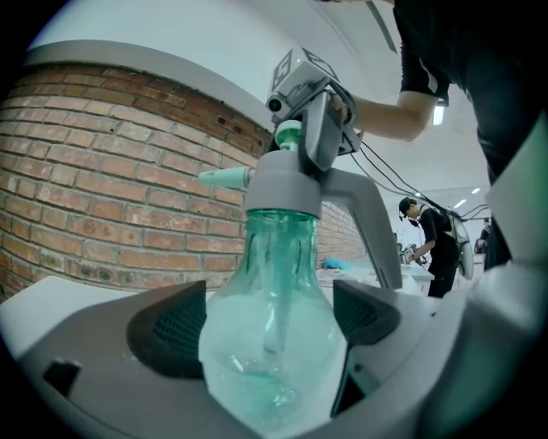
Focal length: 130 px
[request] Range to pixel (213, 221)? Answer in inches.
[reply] Approx. 16.0 inches.
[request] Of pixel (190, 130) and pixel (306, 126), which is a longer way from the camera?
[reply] Pixel (190, 130).
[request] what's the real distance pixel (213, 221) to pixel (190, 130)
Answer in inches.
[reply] Approx. 13.0 inches.
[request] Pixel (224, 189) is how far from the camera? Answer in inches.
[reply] Approx. 17.1 inches.
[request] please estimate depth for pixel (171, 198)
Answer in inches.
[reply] Approx. 12.5 inches.
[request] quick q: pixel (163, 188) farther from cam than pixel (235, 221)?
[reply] No.
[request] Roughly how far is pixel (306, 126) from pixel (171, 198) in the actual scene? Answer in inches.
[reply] Approx. 15.5 inches.
